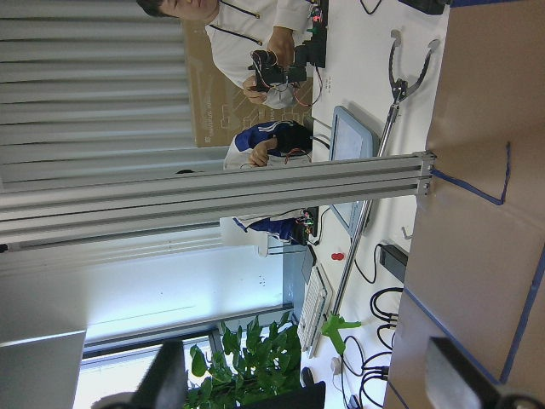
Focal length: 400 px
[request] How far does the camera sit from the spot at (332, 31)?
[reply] 107.8 cm
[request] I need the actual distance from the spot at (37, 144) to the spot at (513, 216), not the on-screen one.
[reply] 340.5 cm
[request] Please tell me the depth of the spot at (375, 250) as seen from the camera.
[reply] 96.7 cm
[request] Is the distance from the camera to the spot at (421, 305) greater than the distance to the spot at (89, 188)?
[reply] yes
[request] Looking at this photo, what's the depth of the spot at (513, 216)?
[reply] 49.4 cm
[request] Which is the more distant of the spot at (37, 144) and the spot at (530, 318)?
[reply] the spot at (37, 144)
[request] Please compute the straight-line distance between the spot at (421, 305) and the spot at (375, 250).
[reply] 27.6 cm
